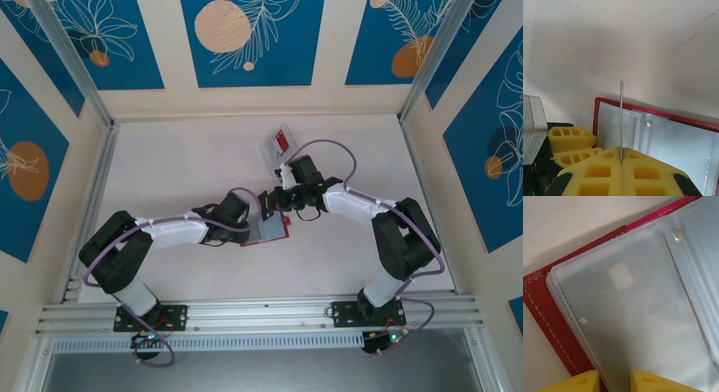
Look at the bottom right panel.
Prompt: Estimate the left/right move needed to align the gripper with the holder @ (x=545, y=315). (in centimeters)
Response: 3.3 left

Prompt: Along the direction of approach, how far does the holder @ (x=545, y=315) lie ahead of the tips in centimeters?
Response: 1.1

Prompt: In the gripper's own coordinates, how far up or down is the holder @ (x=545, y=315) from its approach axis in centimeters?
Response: 2.9 up

